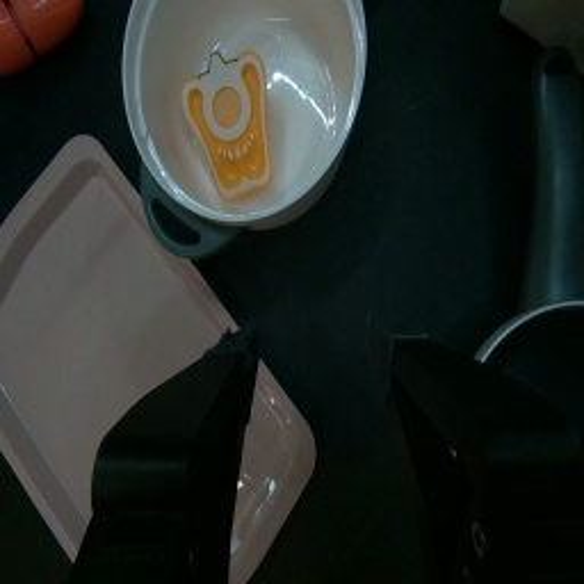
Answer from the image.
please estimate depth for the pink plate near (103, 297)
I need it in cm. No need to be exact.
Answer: Around 23cm.
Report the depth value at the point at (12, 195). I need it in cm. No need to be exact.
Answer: Depth: 24cm.
